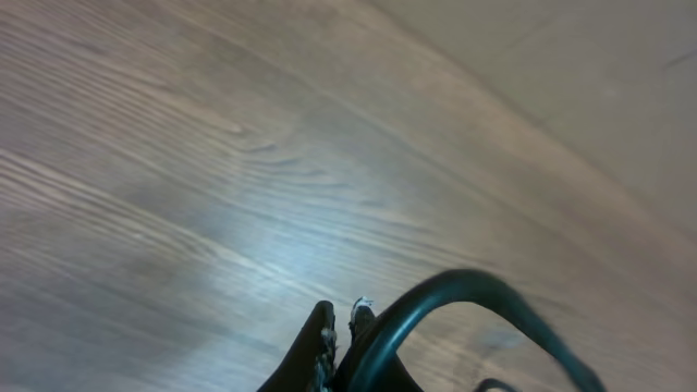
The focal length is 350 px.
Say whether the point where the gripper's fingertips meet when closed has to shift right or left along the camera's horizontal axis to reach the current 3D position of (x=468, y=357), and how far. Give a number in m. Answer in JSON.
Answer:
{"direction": "right", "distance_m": 0.152}

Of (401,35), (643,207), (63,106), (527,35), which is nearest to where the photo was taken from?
(63,106)

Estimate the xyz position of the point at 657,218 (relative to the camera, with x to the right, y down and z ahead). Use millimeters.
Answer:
(585, 41, 666)

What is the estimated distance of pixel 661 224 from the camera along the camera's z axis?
668mm

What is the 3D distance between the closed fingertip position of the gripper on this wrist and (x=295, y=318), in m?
0.296

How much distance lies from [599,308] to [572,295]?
0.213ft

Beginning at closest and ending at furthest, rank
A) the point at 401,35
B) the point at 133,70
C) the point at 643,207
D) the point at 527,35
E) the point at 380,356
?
the point at 380,356
the point at 133,70
the point at 527,35
the point at 401,35
the point at 643,207

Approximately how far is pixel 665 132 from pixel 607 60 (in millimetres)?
166

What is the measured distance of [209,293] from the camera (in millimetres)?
342

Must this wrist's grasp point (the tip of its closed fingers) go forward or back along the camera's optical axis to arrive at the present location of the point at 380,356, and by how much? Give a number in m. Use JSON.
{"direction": "back", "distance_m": 0.031}

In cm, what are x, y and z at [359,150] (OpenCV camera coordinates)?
(1.3, -5.6, 43.6)

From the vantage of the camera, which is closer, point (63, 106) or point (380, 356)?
point (380, 356)

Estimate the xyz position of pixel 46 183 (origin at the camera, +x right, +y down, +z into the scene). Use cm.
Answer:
(-26.6, -1.1, 30.6)

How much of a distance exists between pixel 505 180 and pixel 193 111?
431 mm

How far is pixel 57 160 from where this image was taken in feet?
1.024

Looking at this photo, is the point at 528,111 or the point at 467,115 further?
the point at 528,111

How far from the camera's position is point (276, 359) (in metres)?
0.355

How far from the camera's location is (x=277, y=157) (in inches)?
15.48

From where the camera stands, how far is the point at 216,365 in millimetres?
333

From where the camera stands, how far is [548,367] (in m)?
0.493

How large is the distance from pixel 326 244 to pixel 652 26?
43.6cm

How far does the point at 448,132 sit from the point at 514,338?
0.297 meters

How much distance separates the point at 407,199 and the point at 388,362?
1.292 feet

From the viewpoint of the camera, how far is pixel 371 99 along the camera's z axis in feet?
1.498

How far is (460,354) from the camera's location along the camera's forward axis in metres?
0.441

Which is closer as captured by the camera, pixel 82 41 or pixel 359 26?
pixel 82 41

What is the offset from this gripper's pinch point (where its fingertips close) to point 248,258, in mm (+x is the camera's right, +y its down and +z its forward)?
(-102, 30, 267)
